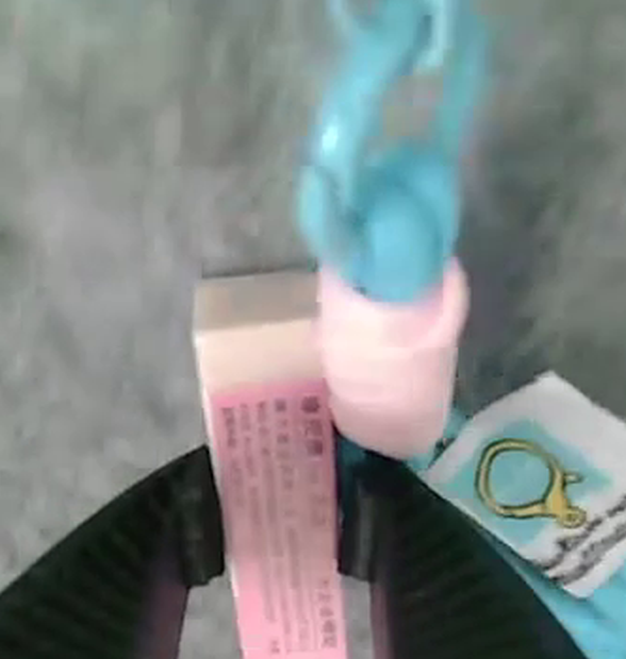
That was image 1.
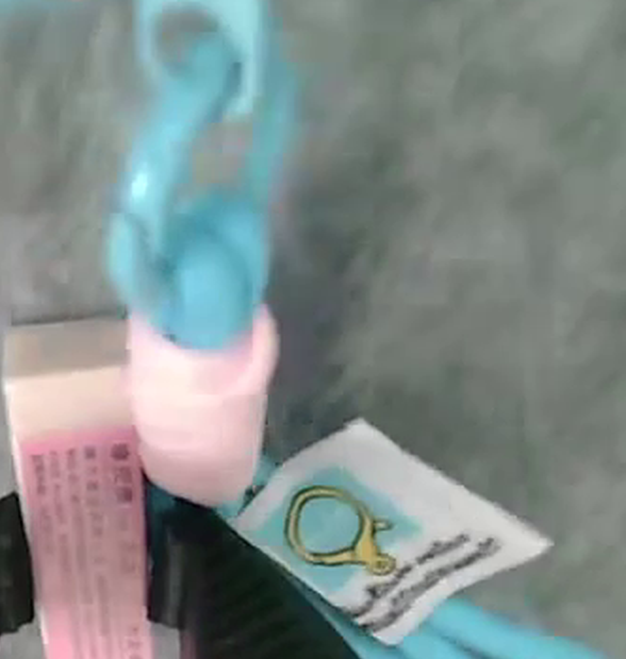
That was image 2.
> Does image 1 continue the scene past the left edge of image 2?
yes
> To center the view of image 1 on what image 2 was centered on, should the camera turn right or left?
right
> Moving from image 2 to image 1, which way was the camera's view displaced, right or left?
left
